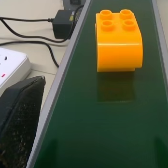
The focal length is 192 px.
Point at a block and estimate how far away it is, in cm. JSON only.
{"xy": [118, 41], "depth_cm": 13.6}
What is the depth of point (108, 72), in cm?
15.5
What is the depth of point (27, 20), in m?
0.368
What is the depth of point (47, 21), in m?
0.371
